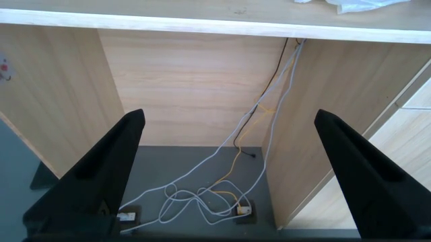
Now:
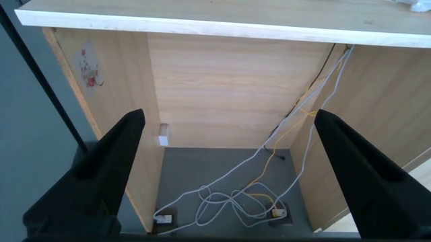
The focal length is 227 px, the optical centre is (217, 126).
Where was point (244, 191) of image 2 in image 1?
[210, 189]
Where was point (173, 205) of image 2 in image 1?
[136, 202]
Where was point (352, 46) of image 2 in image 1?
[302, 41]
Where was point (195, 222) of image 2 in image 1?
[158, 220]
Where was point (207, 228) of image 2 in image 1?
[170, 226]
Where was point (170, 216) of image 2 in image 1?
[133, 213]
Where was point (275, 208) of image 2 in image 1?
[238, 205]
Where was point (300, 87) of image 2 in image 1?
[260, 84]
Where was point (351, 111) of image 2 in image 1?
[303, 107]
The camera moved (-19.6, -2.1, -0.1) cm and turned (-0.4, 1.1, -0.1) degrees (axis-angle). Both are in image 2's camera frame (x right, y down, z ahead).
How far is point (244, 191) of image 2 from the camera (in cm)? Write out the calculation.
Same point in image 1: (210, 189)
Lens distortion: small
With the camera's turn undone = (210, 189) rotated by (0.4, -1.1, 0.1) degrees = (206, 187)
Disparity in x = 206 - 244 = -38 px
Pixels from centre = 206 - 217 = -11 px
Depth = (focal length * move right - pixels from centre * move ahead) / disparity = (227 * (-19.6) - (-11) * (-0.1)) / (-38) = (-4449.2 - 1.1) / (-38) = -4450.3 / (-38) = 117.1 cm
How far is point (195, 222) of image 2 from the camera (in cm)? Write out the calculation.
Same point in image 1: (158, 220)
Lens distortion: small
With the camera's turn undone = (158, 220) rotated by (0.4, -1.1, 0.1) degrees = (153, 219)
Disparity in x = 153 - 195 = -42 px
Pixels from centre = 153 - 217 = -64 px
Depth = (focal length * move right - pixels from centre * move ahead) / disparity = (227 * (-19.6) - (-64) * (-0.1)) / (-42) = (-4449.2 - 6.4) / (-42) = -4455.6 / (-42) = 106.1 cm
